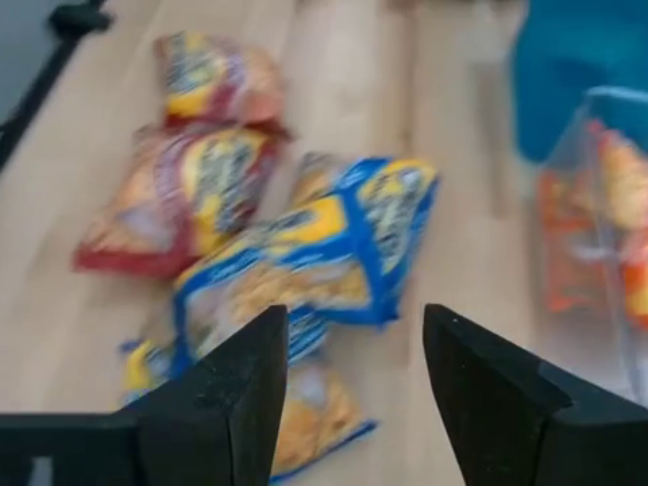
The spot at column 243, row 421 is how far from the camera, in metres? 0.064
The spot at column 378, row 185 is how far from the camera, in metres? 0.309
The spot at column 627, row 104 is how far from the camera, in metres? 0.320
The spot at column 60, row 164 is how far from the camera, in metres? 0.352
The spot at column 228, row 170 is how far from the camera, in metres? 0.316
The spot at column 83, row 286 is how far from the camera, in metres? 0.303
